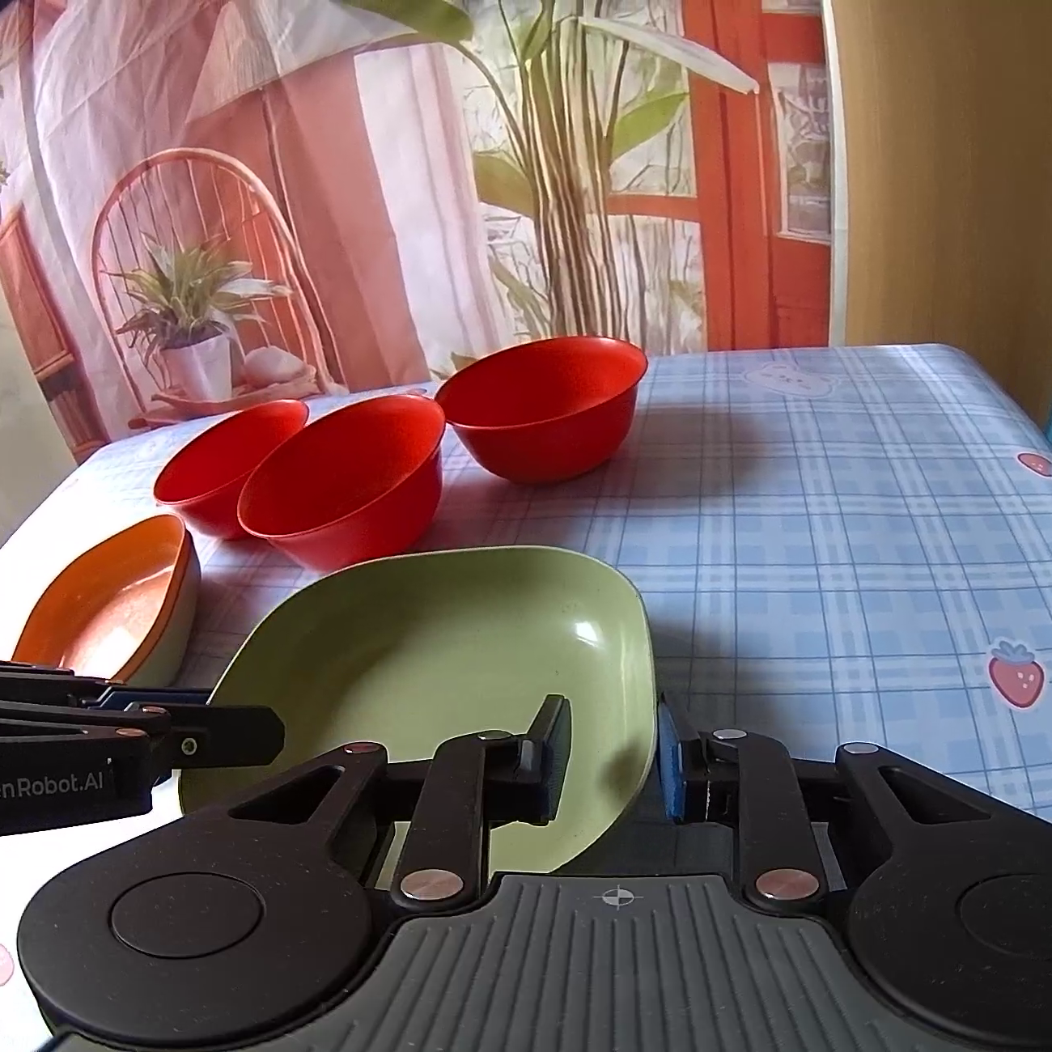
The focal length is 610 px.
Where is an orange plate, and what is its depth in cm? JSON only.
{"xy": [115, 615], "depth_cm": 27.8}
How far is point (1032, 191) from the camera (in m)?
0.341
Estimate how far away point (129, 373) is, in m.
0.645
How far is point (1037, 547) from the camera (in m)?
0.235
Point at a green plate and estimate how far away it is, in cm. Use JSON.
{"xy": [407, 651], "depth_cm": 20.4}
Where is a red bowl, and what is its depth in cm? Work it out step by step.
Pixel: (551, 432)
Edge pixels: (455, 431), (636, 392)
Apparent size = sqrt((636 - 455)^2 + (431 - 392)^2) = 185 px
Physical size ≈ 8.9 cm
Distance = focal length * physical size / apparent size = 610 * 8.9 / 185 = 29.3 cm
